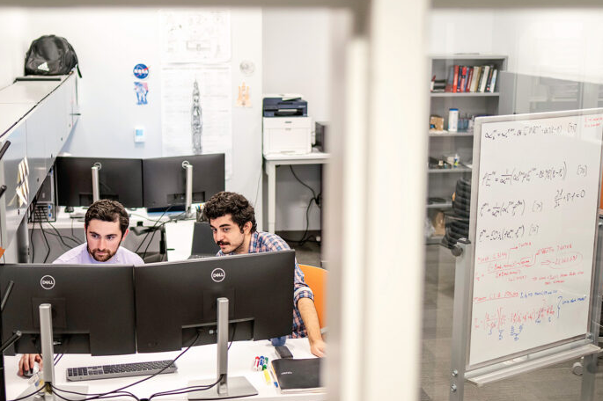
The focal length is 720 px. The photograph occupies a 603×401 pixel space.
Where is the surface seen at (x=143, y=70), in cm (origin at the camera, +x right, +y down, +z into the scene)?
(-146, -119, 660)

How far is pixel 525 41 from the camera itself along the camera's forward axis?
3.26 m

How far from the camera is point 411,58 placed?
797 mm

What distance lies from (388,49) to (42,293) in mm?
2318

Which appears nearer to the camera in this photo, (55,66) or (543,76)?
(543,76)

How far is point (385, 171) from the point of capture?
2.66 ft

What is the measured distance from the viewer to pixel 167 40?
21.6 ft

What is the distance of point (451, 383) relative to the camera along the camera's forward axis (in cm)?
306

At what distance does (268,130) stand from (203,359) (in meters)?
3.85

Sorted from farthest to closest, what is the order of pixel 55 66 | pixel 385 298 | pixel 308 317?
pixel 55 66 → pixel 308 317 → pixel 385 298

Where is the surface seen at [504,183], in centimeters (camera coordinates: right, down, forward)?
(79, -7, 286)

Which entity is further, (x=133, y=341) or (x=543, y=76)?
(x=543, y=76)

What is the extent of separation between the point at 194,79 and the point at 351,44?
19.8 feet

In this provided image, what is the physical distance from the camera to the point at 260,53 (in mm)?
6733

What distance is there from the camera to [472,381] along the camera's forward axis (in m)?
3.00

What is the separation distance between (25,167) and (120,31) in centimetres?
340

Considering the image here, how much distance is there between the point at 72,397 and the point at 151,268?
63 cm

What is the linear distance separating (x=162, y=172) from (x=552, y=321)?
276cm

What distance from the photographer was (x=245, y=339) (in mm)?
3029

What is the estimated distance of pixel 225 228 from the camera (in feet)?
11.8

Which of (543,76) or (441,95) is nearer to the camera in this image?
(441,95)

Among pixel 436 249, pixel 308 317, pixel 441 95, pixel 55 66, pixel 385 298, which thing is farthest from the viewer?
pixel 55 66

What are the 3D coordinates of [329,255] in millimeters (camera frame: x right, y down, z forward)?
(36, 72, 944)
